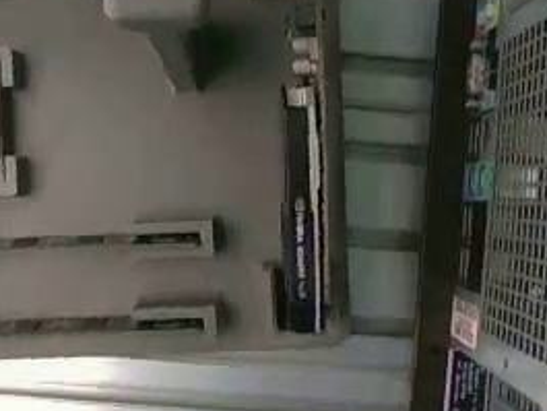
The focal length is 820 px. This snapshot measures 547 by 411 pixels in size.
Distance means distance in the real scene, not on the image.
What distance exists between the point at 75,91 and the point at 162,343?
0.388 ft

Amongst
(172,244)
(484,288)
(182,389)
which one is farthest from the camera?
(182,389)

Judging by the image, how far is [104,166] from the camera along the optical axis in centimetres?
36.0

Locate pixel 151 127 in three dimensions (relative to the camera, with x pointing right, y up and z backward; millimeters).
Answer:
(-54, 35, -360)

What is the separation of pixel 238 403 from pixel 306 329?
0.09 m

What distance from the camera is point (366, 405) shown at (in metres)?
0.37

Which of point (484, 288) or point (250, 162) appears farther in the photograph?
point (250, 162)

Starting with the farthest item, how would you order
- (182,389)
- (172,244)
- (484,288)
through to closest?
1. (182,389)
2. (172,244)
3. (484,288)

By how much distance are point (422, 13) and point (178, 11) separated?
17.8 centimetres

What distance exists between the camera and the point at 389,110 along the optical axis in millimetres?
374

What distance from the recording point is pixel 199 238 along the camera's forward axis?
346 mm

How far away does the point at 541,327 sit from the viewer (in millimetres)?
255

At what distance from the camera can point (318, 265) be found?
11.52 inches

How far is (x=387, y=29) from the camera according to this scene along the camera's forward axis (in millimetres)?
373

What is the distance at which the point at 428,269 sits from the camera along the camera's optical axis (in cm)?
35.9

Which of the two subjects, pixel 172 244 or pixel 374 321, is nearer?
pixel 172 244

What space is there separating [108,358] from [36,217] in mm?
72

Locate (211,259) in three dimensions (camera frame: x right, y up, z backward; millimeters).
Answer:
(-28, -24, -359)

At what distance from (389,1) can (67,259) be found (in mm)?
187

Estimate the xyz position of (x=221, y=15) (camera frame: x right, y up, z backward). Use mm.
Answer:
(-23, 84, -361)

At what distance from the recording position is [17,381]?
0.37 m

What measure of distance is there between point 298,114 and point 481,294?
4.02 inches
